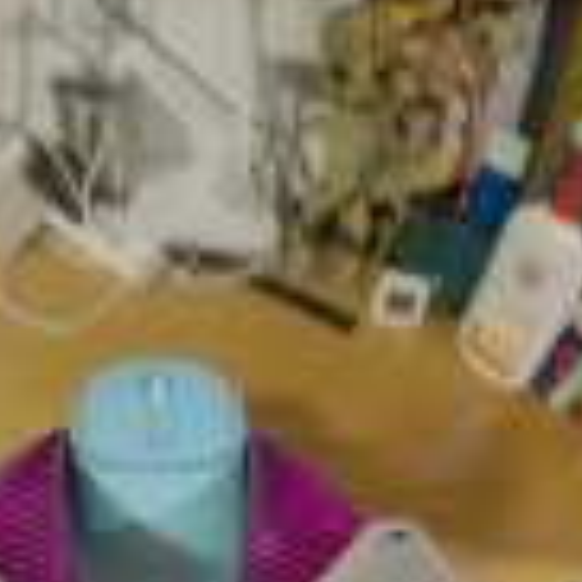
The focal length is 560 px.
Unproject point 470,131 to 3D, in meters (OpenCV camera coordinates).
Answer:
(0.197, -0.159, 0.556)

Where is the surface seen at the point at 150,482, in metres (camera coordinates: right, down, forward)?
(-0.031, 0.047, 0.127)

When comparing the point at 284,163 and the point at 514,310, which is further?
the point at 284,163

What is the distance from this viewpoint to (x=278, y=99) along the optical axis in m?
0.564

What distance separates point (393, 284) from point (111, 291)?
236mm

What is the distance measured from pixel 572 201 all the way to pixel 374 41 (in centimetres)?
20.5

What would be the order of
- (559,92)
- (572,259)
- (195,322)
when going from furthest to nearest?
(559,92) > (195,322) > (572,259)

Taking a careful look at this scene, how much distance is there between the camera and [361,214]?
1.608 ft

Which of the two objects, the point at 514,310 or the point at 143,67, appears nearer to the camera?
the point at 514,310

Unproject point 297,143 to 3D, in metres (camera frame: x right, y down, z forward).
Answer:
(0.009, -0.133, 0.502)

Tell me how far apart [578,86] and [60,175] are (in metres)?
0.549

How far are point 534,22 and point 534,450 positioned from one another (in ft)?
1.299

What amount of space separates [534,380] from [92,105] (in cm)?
45.4

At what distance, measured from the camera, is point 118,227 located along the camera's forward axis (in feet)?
1.489

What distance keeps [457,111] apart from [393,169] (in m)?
0.096

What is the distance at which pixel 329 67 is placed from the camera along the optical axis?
44.9 cm

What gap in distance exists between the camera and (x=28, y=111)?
52.1cm

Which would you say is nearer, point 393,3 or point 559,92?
point 393,3

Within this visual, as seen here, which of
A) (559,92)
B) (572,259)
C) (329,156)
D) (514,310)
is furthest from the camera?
(559,92)

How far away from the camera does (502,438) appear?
0.407m

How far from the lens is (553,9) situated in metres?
0.500

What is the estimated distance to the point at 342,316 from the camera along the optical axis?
481mm

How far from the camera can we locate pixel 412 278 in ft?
1.550
